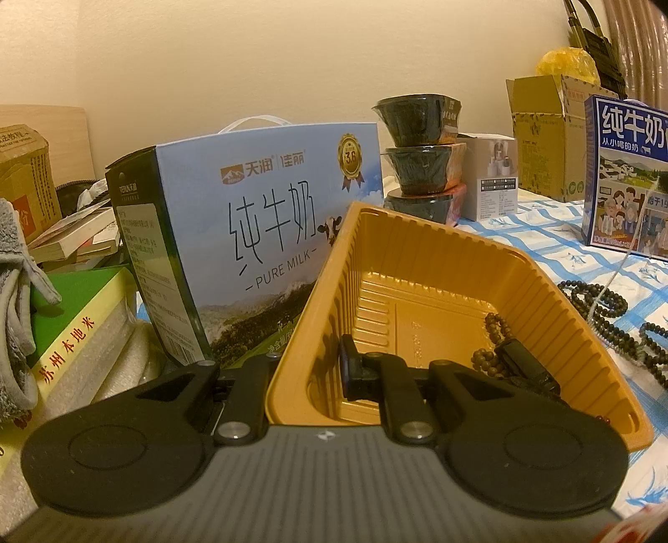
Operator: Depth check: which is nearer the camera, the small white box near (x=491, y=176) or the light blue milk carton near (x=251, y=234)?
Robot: light blue milk carton
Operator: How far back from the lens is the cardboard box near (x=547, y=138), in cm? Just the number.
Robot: 72.3
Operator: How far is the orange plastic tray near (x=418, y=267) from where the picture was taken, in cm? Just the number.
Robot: 31.4
